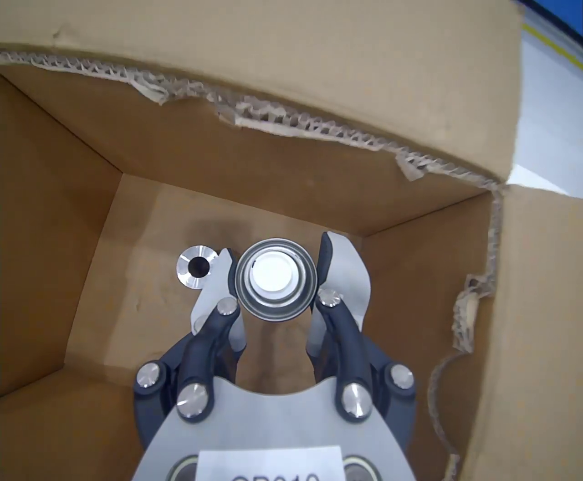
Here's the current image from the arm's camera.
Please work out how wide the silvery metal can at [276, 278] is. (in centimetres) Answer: 3.5 cm
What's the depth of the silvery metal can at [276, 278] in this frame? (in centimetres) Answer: 9.2 cm
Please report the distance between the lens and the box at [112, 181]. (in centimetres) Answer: 22.8 cm
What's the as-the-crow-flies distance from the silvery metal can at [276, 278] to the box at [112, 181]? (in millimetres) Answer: 240 mm
